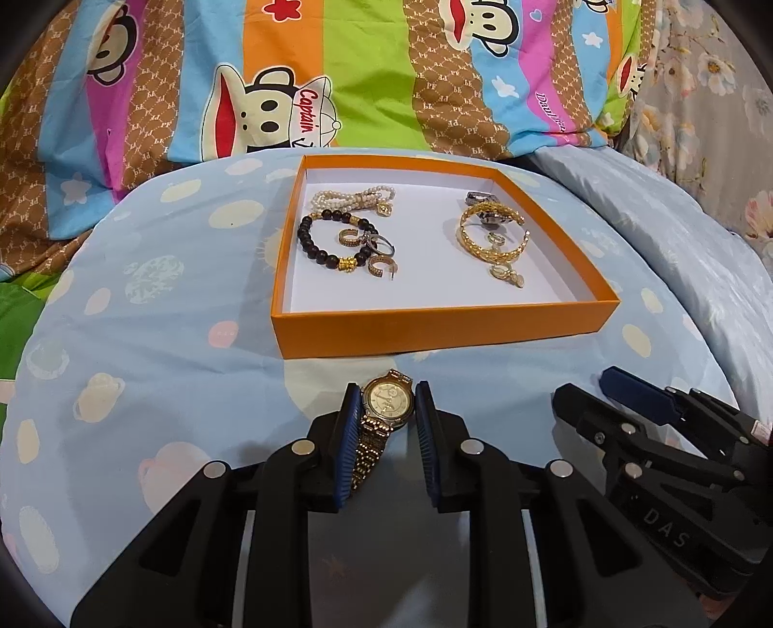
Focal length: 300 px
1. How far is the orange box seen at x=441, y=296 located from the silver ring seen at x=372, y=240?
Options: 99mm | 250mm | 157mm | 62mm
62mm
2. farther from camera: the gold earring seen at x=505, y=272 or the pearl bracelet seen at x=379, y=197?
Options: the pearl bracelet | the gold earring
the pearl bracelet
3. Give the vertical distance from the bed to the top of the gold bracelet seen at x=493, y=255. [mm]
23mm
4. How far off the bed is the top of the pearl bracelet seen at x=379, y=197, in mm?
15mm
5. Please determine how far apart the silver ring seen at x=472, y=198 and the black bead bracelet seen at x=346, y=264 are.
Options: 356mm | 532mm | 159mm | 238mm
159mm
